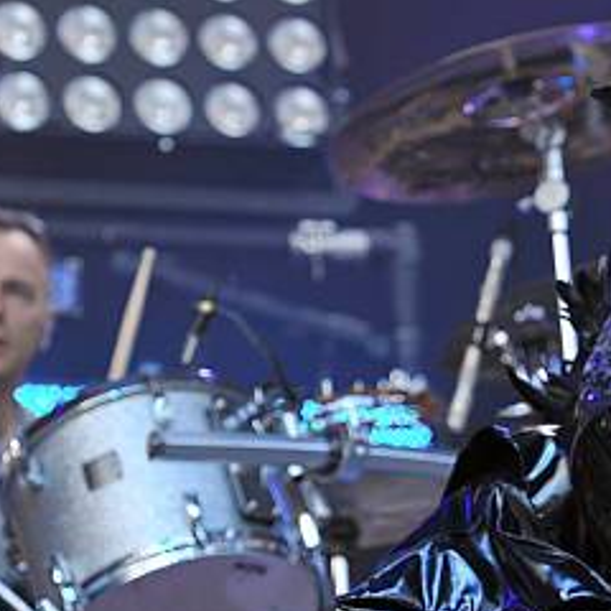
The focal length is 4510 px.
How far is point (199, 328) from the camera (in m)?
9.913
